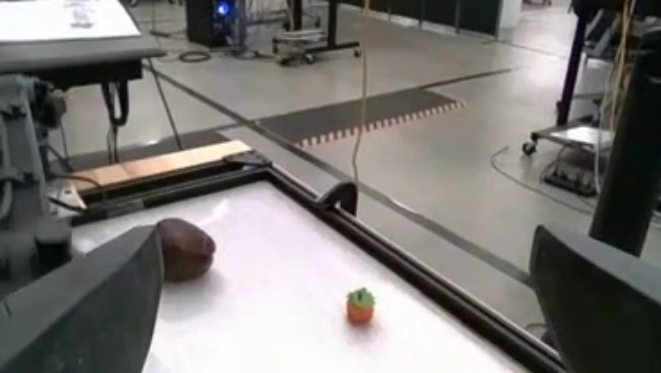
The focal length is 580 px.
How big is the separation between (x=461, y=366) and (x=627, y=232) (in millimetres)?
1259

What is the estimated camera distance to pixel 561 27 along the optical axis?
589.9cm

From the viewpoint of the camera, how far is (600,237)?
169.1 cm

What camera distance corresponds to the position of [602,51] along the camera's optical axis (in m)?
3.414

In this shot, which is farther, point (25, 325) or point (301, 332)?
point (301, 332)

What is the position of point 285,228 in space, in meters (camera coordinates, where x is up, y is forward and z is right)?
(-0.058, 0.811, -0.064)

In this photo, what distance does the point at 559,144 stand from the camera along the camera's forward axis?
346.5cm

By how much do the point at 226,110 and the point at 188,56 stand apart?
5.077 feet

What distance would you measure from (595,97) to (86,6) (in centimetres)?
329.1

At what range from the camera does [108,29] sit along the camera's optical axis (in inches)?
50.10

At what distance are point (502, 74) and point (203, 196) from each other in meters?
4.414

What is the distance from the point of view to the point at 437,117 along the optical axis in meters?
3.879

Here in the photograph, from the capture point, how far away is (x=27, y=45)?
1.120 metres

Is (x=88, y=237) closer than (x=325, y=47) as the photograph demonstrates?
Yes

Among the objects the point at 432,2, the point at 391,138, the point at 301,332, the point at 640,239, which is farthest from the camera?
the point at 432,2

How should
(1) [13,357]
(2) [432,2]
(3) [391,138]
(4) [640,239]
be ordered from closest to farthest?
(1) [13,357]
(4) [640,239]
(3) [391,138]
(2) [432,2]

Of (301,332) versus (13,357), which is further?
(301,332)

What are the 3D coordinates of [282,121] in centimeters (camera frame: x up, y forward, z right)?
(41.9, 369.4, -31.5)

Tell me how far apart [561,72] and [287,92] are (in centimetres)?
236.4

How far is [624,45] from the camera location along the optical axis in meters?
2.762

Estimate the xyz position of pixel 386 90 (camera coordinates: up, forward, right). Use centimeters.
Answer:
(72.5, 439.9, 41.0)

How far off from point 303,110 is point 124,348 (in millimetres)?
3850

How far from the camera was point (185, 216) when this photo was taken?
83.1 centimetres
